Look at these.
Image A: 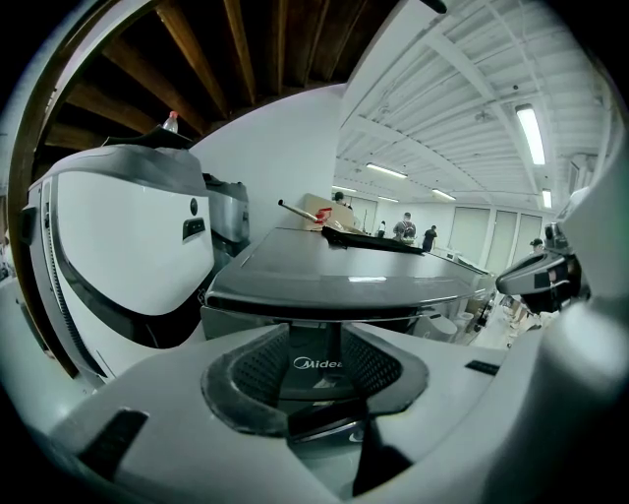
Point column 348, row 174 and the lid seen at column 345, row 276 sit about 4.7 meters from each other.
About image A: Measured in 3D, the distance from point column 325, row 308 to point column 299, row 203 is 1.5 meters.
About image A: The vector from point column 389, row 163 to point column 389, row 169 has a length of 0.2 meters.
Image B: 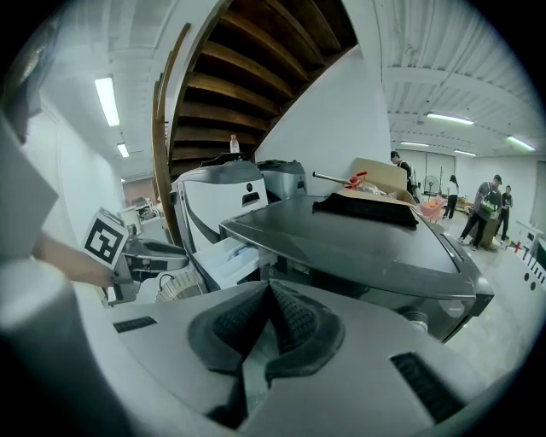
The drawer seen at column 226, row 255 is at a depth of 0.3 meters.
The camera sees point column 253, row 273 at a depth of 0.3 meters.
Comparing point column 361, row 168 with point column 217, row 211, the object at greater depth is point column 361, row 168.
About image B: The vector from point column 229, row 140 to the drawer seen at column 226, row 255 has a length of 1.6 meters.
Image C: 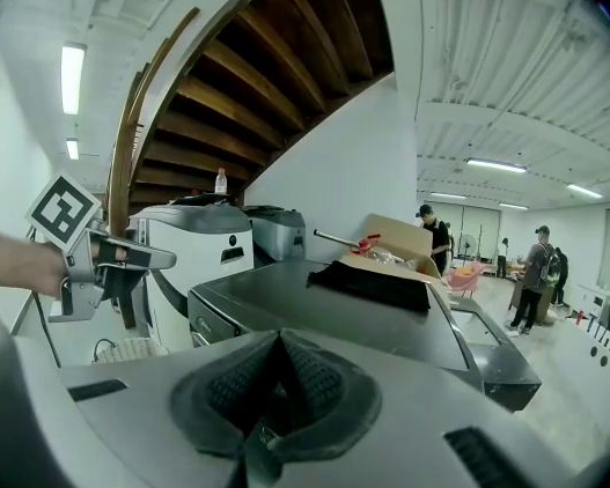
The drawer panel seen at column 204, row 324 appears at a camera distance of 0.3 meters.
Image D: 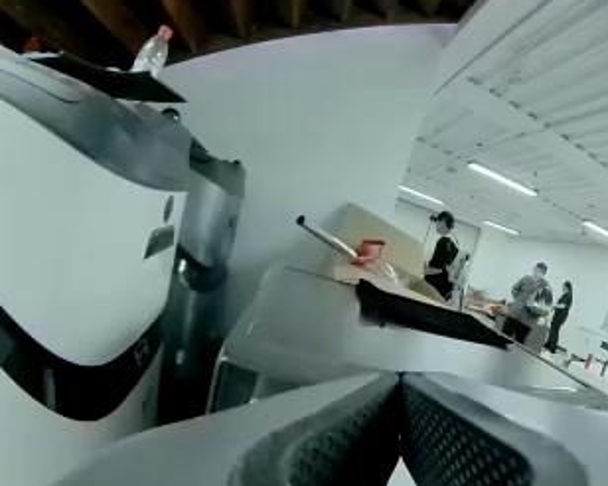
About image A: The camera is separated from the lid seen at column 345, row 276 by 0.2 meters.
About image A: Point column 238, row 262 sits 0.2 meters from the camera.
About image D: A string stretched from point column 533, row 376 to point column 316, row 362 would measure 0.4 meters.
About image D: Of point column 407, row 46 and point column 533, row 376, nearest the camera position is point column 533, row 376.
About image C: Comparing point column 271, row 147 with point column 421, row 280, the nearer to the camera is point column 421, row 280.
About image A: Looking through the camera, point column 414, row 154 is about 2.4 meters away.
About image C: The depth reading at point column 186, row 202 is 0.7 meters.
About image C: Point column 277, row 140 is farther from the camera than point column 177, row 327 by 1.0 meters.
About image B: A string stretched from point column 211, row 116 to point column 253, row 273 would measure 1.4 meters.
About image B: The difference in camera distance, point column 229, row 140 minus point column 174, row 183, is 0.7 meters.
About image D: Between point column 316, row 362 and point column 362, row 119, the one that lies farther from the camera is point column 362, row 119.
